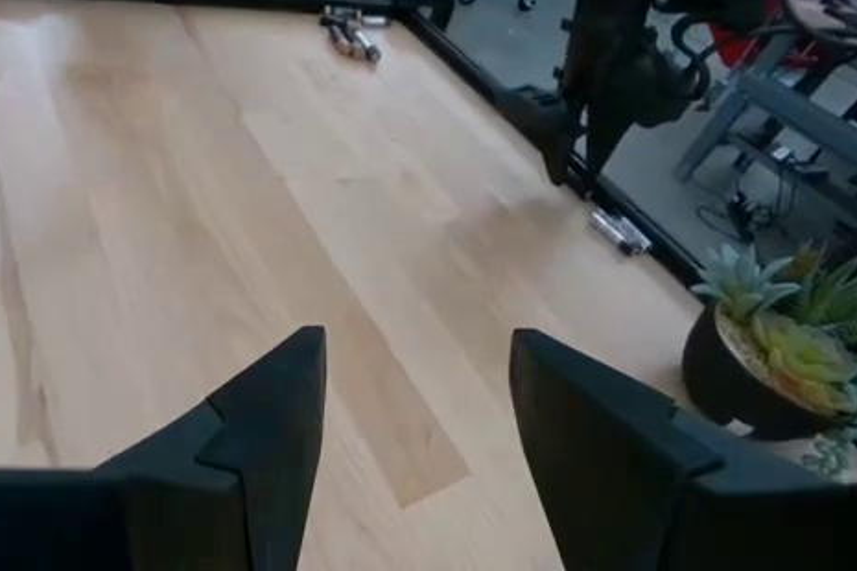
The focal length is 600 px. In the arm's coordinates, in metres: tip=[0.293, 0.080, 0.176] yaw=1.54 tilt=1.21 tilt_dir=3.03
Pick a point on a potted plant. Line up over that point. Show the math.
Potted plant: pixel (800, 321)
Spot straight below the gripper: below the image
Error right in the image ≈ 0.303 m
Error up in the image ≈ 0.178 m
Image right, in the arm's axes = (cos(yaw), sin(yaw)) = (cos(1.54), sin(1.54)) = (0.031, 1.000)
Image up, in the arm's axes = (-sin(yaw), cos(yaw)) = (-1.000, 0.031)
Move = error right × image right + error up × image up = 0.303 × (0.031, 1.000) + 0.178 × (-1.000, 0.031) = (-0.169, 0.309) m
Target = tip + move = (0.293, 0.080) + (-0.169, 0.309) = (0.124, 0.389) m
Length of the move = √((-0.169)² + 0.309²) = 0.352 m
Lined up before moving (within 0.02 m)? 0.352 ≥ 0.02, so no
